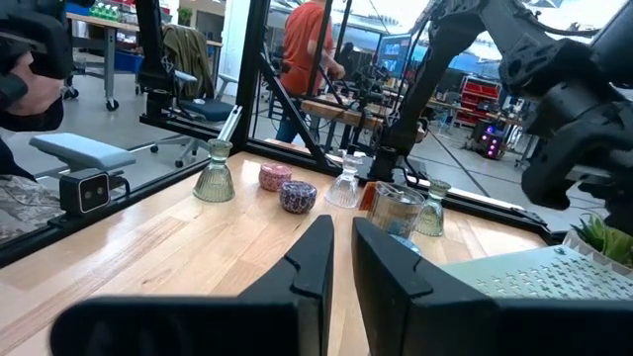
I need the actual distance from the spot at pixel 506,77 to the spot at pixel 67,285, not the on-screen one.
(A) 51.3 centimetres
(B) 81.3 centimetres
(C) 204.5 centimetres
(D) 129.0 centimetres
(A)
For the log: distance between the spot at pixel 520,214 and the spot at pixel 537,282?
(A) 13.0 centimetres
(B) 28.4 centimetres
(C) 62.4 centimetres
(C)
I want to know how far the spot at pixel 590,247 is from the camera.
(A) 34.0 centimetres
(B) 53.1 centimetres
(A)
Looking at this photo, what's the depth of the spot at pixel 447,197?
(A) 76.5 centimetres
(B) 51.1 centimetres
(A)
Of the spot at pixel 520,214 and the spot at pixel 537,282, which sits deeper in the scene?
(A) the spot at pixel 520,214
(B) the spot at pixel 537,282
(A)
